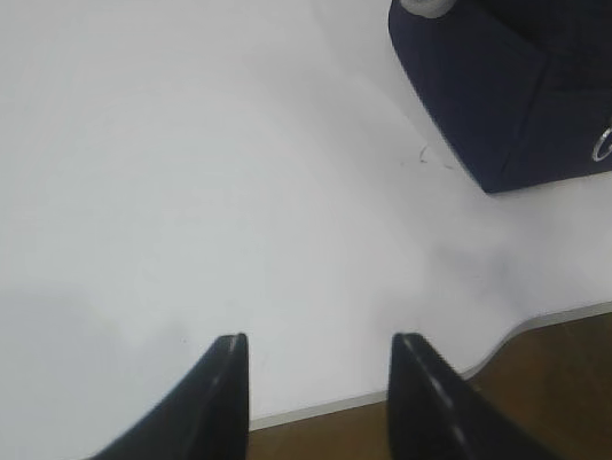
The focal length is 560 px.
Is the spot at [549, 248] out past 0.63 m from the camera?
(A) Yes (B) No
(B) No
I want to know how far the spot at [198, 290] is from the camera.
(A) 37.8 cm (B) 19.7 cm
(A) 37.8 cm
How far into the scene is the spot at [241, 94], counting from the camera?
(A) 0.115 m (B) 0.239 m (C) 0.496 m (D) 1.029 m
(C) 0.496 m
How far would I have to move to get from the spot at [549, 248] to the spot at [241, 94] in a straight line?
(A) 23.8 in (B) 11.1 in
(B) 11.1 in
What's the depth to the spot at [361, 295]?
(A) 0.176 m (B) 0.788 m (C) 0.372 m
(C) 0.372 m
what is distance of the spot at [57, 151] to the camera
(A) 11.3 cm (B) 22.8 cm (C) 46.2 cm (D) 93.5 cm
(C) 46.2 cm
